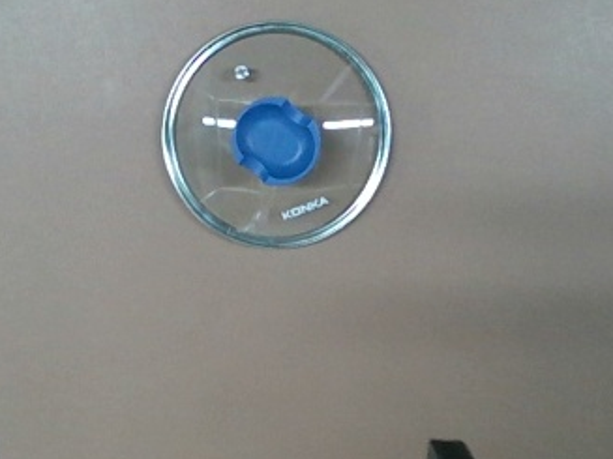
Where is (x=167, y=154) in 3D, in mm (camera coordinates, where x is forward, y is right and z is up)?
(552, -107, 58)

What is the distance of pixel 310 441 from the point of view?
1.977 feet

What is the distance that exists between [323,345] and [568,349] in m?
0.196

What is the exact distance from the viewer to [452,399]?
601 mm

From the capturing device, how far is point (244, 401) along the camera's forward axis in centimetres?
59.4

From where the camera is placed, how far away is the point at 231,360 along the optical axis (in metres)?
0.588

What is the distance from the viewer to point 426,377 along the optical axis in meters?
0.597

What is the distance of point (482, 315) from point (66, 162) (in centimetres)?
34.9

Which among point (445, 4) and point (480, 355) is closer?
point (445, 4)

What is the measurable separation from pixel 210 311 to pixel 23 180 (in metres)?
0.180

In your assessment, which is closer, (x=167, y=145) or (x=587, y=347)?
(x=167, y=145)

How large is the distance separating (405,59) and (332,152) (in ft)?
0.293

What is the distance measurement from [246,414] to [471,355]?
0.617 feet

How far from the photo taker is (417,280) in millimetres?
582

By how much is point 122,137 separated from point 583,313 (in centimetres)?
38.9

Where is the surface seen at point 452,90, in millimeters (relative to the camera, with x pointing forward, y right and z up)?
(557, 110, 106)

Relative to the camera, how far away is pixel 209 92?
0.548m

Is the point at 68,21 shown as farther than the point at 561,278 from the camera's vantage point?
No

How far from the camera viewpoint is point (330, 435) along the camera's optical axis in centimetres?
60.3

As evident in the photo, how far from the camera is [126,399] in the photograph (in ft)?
1.936

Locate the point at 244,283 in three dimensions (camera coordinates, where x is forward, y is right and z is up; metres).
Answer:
(0.577, -0.050, -0.043)
